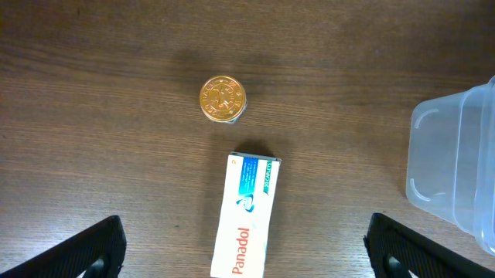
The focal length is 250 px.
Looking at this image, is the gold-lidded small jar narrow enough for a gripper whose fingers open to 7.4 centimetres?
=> Yes
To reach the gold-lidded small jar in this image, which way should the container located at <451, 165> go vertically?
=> Up
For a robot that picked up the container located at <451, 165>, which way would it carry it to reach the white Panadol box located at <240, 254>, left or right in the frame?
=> Left
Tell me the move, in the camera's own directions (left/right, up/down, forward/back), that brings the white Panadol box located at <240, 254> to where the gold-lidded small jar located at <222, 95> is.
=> Left: 1.4 centimetres, up: 14.4 centimetres, back: 1.8 centimetres
